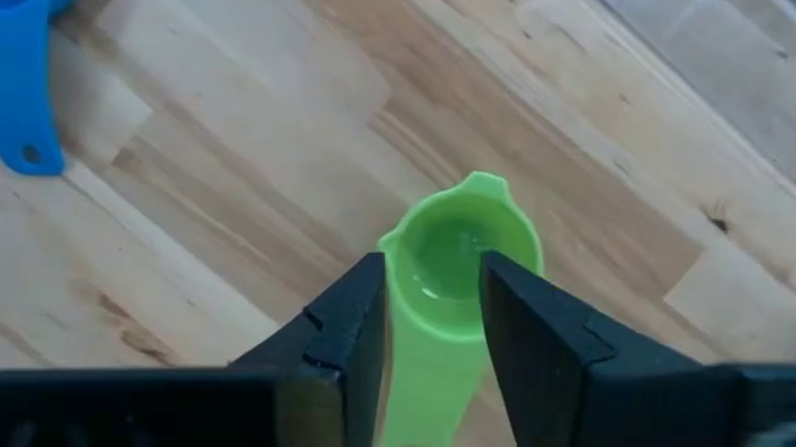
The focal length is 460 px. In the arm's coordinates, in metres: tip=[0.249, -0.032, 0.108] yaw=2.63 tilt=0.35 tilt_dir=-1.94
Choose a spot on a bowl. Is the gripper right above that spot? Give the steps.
Bowl: at (460, 269)
Where the gripper would land: (428, 229)
Offset right in the image ≈ 0.015 m
Offset up in the image ≈ -0.021 m
Image right, in the arm's axes = (cos(yaw), sin(yaw)) = (cos(2.63), sin(2.63)) = (-0.872, 0.490)
Image up, in the arm's axes = (-sin(yaw), cos(yaw)) = (-0.490, -0.872)
Move = offset right × image right + offset up × image up = 0.015 × (-0.872, 0.490) + (-0.021) × (-0.490, -0.872) = (-0.003, 0.026) m
Target = tip + move = (0.249, -0.032) + (-0.003, 0.026) = (0.246, -0.006) m
Length of the move = √((-0.003)² + 0.026²) = 0.026 m
Lined up (within 0.02 m)? 0.026 ≥ 0.02, so no
